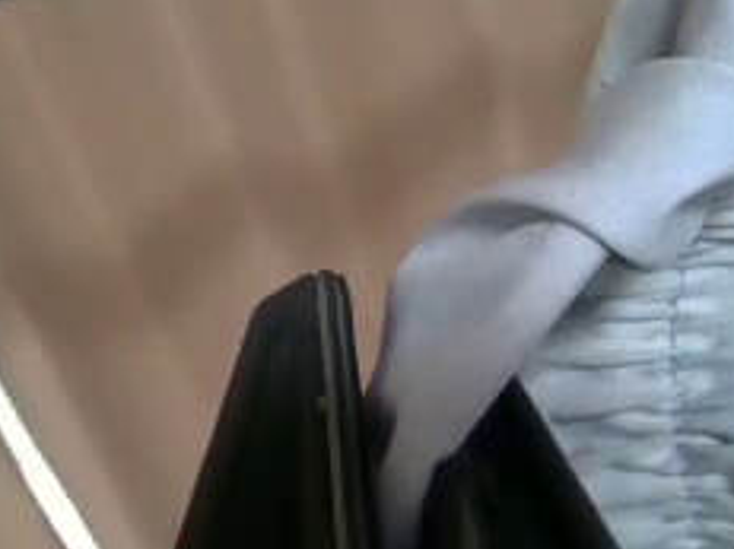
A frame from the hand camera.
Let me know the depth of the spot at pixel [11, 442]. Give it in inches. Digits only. 23.3
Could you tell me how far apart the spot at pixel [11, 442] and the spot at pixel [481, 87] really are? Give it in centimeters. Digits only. 36.1
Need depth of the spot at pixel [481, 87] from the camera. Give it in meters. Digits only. 0.664
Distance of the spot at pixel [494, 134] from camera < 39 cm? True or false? False
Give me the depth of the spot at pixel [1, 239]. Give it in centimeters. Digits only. 53.9
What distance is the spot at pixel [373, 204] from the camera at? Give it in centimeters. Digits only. 66.8
